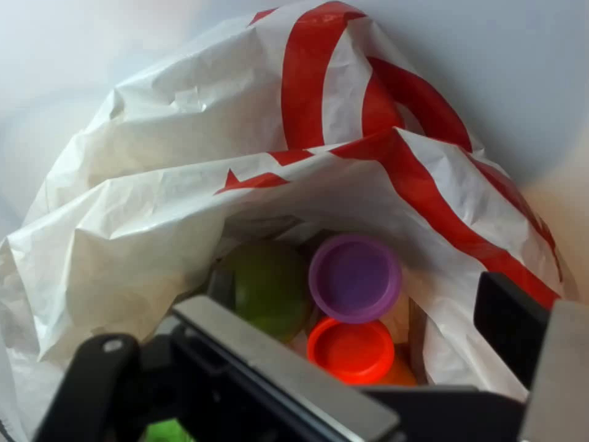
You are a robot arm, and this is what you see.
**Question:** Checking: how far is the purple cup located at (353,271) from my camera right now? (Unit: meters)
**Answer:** The camera is 0.245 meters from the purple cup located at (353,271).

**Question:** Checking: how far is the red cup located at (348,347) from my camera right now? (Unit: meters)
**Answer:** The camera is 0.269 meters from the red cup located at (348,347).

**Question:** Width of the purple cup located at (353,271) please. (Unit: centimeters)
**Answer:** Somewhere near 4.9 centimeters.

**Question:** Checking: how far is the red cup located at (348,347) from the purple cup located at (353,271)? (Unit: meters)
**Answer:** I'd say 0.054 meters.

